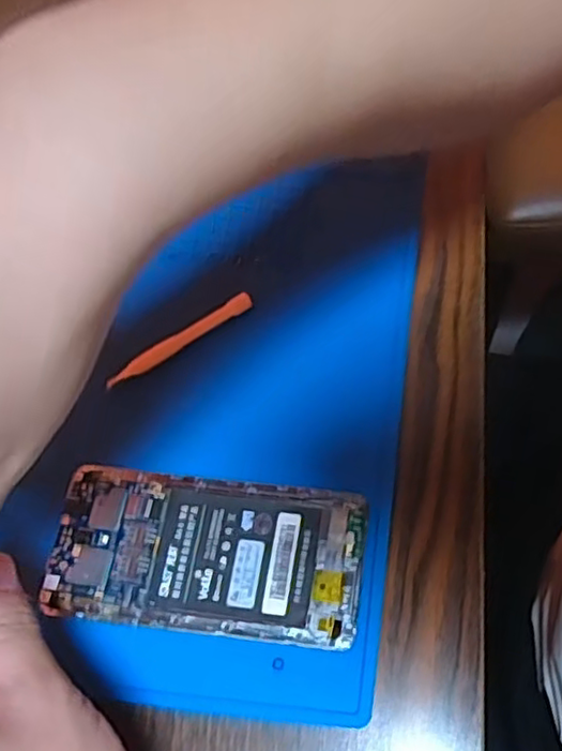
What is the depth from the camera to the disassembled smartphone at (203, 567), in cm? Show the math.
Edges: (55, 538), (362, 573)
Actual size parallel to the image plane ≈ 14.1 cm
Size in pixels = √((362 - 55)² + (573 - 538)²) = 309 px
Focal length ≈ 690 px
Distance from the camera = focal length × actual size / size in pixels = 690 × 14.1 / 309 = 31.5 cm
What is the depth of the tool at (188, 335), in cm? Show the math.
Edges: (107, 386), (250, 296)
Actual size parallel to the image plane ≈ 8.7 cm
Size in pixels = √((250 - 107)² + (386 - 296)²) = 169 px
Distance from the camera = focal length × actual size / size in pixels = 690 × 8.7 / 169 = 35.5 cm
